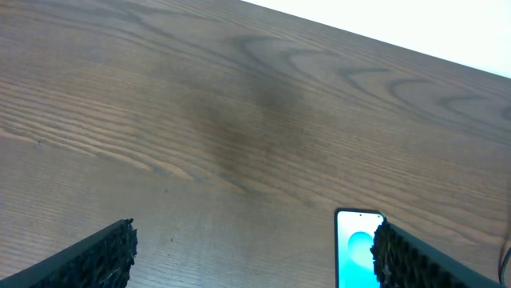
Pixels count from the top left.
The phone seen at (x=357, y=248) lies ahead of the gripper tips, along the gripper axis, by 8 inches.
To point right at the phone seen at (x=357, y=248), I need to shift 6 inches right and 9 inches down.
